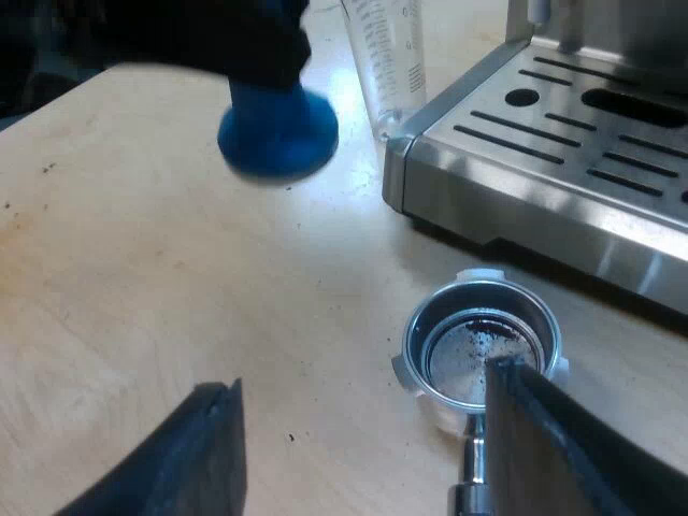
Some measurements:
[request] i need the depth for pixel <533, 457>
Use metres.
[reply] 0.098 metres.
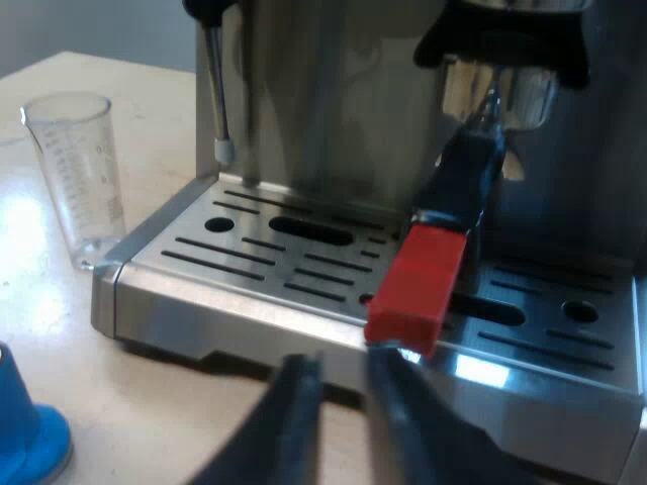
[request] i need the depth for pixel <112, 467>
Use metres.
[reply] 0.315 metres.
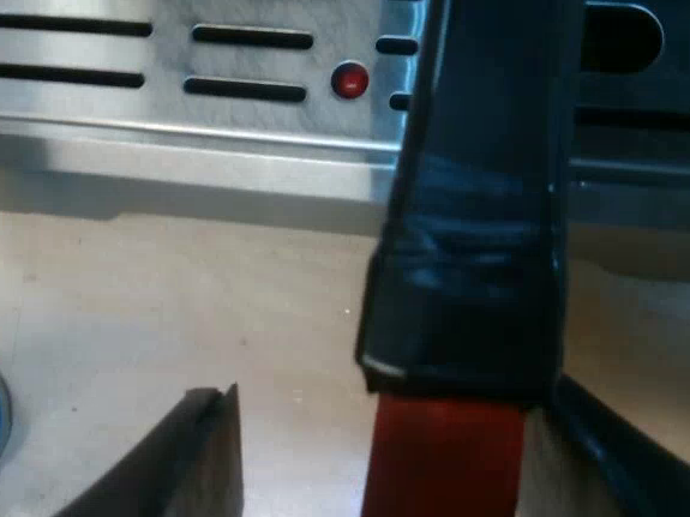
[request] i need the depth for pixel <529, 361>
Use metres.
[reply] 0.090 metres.
